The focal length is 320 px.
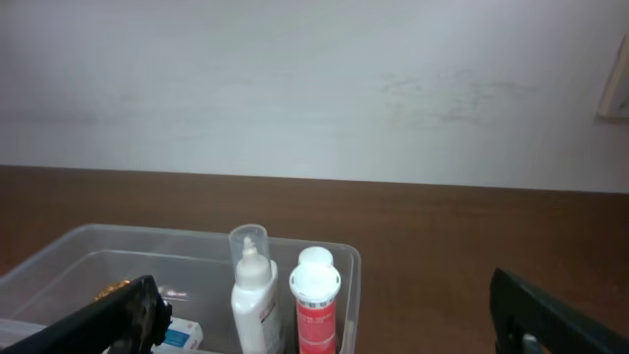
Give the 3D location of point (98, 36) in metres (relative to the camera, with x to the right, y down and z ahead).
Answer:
(-0.426, -0.278, 0.631)

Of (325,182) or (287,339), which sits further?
(325,182)

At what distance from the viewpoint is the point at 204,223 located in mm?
531

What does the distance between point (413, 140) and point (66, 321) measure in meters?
0.593

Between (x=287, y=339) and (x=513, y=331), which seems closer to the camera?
(x=513, y=331)

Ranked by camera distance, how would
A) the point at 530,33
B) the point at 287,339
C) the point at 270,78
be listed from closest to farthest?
1. the point at 287,339
2. the point at 530,33
3. the point at 270,78

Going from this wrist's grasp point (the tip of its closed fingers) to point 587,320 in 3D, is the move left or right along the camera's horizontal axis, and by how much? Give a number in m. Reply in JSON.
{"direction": "right", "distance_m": 0.056}

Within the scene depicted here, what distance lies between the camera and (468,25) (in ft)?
1.633

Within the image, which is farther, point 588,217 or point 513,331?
point 588,217

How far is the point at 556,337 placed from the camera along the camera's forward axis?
0.064 metres

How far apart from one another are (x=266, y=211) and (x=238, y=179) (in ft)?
0.498

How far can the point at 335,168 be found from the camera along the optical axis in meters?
0.656

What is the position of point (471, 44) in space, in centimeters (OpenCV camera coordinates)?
(25.7, -21.1, 51.0)

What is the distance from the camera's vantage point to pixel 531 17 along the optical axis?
477 mm

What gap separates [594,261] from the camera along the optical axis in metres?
0.413

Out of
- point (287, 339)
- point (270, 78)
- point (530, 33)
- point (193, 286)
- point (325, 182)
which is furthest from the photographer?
point (325, 182)

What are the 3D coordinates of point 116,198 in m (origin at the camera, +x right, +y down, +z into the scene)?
(-0.384, 0.044, 0.623)

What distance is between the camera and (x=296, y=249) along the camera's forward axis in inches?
12.48

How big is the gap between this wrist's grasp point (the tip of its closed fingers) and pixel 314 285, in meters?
0.121

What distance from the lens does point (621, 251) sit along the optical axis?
1.405 ft

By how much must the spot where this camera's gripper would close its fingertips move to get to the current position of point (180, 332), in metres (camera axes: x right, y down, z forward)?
(-0.127, 0.118, 0.213)

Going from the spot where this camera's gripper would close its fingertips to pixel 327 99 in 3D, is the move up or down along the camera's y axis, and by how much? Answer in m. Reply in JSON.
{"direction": "up", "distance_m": 0.177}

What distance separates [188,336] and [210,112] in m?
0.460

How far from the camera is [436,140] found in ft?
1.932

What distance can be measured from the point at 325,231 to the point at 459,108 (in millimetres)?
318

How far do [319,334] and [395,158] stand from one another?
0.453 metres

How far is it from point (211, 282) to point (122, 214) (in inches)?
12.13
